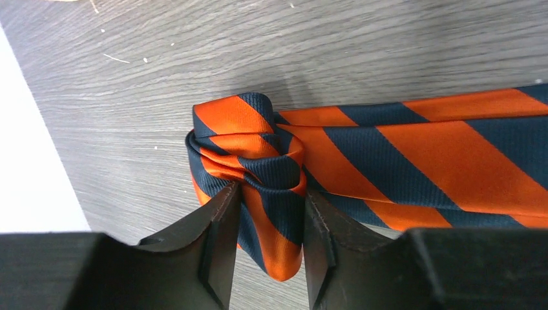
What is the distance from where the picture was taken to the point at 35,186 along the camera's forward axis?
17.34 inches

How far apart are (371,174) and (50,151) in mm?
492

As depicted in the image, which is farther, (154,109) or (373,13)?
(154,109)

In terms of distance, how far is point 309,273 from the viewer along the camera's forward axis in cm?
11.5

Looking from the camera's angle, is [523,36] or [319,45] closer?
[523,36]

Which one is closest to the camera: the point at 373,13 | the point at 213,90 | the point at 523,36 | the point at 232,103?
the point at 523,36

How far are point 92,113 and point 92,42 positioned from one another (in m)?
0.080

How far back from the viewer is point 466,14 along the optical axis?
0.306 feet

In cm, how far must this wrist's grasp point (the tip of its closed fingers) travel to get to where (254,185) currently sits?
2.5

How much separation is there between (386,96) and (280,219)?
2.76 inches

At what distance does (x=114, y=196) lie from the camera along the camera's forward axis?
0.337m

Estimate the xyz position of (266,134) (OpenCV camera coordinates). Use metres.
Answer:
(-0.003, -0.010, 0.127)

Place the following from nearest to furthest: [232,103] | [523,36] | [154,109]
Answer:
1. [523,36]
2. [232,103]
3. [154,109]

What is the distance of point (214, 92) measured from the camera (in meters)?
0.175

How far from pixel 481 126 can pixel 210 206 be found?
10.2cm

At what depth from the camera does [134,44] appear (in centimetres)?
20.5

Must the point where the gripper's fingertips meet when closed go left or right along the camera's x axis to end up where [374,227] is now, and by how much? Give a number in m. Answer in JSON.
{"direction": "right", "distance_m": 0.055}

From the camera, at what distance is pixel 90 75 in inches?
10.30

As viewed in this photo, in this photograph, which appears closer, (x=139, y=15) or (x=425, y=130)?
(x=425, y=130)

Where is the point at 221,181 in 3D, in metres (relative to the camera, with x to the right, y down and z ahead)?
(-0.025, 0.012, 0.136)

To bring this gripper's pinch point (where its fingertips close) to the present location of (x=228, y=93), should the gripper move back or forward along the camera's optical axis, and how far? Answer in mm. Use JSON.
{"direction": "forward", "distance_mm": 19}

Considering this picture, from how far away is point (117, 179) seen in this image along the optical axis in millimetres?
314

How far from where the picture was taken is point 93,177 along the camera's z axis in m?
0.355

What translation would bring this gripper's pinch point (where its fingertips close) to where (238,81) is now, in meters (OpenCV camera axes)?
(-0.018, -0.061, 0.011)

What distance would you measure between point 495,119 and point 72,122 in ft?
1.289

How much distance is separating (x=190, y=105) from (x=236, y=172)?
0.280ft

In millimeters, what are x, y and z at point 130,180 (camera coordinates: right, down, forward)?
(-151, 25, 294)
